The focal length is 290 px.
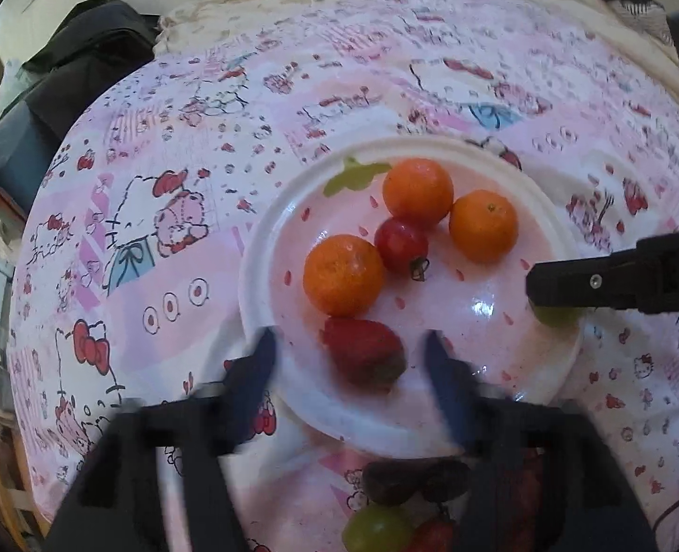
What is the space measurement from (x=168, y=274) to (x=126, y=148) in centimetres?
21.8

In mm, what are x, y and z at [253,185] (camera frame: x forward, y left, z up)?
(198, 63, 66)

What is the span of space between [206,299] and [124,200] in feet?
0.54

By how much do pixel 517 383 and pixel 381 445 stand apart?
2.90 inches

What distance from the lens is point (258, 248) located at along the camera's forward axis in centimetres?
16.4

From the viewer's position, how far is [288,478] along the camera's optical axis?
117 mm

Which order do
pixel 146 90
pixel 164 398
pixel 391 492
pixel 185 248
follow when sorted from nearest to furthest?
pixel 391 492 < pixel 164 398 < pixel 185 248 < pixel 146 90

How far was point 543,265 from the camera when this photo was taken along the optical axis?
104 mm

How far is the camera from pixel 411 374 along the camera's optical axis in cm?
14.3

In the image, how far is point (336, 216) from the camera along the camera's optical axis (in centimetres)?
18.7

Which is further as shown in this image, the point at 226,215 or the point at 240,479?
the point at 226,215

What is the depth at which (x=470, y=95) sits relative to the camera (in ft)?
0.70

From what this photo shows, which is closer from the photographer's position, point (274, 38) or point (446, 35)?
point (446, 35)

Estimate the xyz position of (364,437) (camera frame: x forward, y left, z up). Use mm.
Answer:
(111, -10, -70)

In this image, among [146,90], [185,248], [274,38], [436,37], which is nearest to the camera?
[185,248]

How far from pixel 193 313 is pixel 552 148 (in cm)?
29.1

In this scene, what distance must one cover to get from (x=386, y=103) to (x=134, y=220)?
0.807 feet

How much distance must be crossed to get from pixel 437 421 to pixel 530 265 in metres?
0.11

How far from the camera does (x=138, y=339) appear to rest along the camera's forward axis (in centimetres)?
15.6

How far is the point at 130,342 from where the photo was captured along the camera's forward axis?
0.15m

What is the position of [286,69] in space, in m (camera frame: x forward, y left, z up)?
(0.289, 0.069, 0.254)

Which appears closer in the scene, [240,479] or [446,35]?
[240,479]

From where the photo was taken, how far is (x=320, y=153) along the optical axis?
0.662 feet
